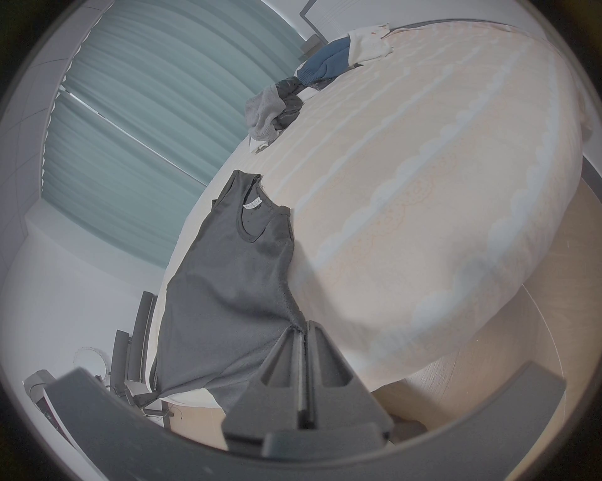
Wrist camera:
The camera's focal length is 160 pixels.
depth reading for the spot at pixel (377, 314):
84 mm
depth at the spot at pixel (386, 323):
80 mm
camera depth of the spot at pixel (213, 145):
1327 mm
